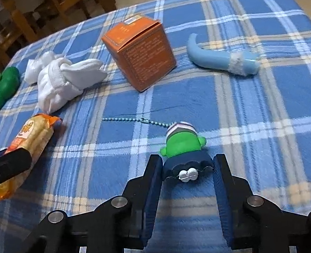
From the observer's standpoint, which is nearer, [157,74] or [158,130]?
[158,130]

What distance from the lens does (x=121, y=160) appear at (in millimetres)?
161

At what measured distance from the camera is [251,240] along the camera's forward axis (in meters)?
0.06

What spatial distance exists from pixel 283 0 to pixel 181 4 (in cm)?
14.3

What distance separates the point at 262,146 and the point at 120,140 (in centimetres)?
10.7

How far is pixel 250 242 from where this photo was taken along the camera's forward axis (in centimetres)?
6.4

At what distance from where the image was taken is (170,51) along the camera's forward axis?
0.18m

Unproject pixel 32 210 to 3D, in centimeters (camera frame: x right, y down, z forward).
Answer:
(-11.6, 7.8, 16.5)

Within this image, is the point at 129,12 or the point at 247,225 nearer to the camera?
the point at 247,225

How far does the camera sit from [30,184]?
0.18 meters

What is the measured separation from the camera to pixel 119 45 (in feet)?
0.51

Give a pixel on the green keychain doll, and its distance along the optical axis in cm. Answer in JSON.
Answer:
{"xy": [183, 151], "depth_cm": 12.0}

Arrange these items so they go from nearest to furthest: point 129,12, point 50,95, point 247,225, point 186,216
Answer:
point 247,225, point 186,216, point 50,95, point 129,12

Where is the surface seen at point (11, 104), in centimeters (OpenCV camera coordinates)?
(-23.0, -2.7, 28.2)

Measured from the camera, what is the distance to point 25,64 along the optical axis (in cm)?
34.8

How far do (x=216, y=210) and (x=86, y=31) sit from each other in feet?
1.06

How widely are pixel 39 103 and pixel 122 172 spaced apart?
0.396ft

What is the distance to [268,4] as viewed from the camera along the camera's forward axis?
0.692 feet
